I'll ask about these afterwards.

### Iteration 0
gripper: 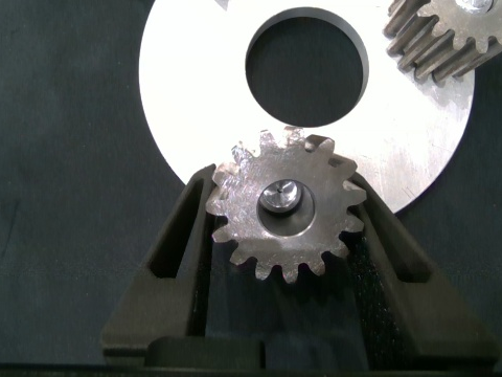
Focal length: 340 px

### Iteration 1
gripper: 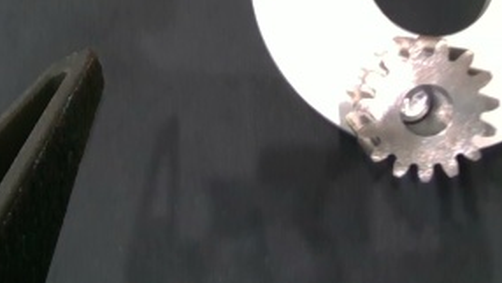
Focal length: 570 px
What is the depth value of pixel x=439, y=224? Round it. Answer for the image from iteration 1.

~21 cm

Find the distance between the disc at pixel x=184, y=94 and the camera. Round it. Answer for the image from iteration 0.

~14 cm

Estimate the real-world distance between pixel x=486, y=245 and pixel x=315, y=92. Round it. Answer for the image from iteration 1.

~9 cm

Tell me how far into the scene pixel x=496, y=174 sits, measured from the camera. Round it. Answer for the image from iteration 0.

~14 cm

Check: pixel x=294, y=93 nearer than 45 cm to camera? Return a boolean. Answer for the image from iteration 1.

true

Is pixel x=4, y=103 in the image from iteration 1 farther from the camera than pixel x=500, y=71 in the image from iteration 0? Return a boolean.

true

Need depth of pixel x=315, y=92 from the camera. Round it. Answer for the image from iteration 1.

~21 cm

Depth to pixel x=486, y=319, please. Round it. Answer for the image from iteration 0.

~14 cm

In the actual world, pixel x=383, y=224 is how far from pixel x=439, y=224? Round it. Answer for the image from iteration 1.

~2 cm

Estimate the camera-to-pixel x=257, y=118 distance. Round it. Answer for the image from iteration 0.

~14 cm

